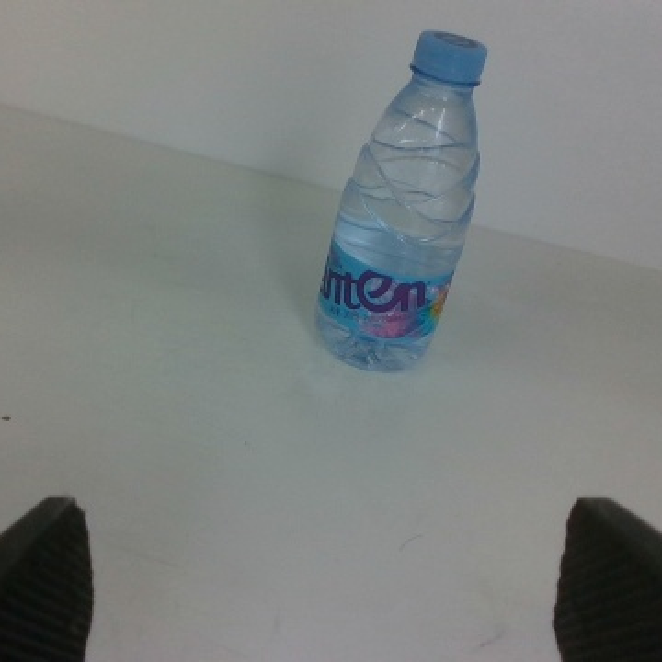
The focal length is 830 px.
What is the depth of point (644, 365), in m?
0.494
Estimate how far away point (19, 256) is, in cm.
46.5
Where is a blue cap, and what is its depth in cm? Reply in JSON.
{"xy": [447, 54], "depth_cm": 35.6}
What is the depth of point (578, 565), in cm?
11.1
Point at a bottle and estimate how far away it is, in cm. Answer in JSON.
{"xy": [407, 203], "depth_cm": 38.0}
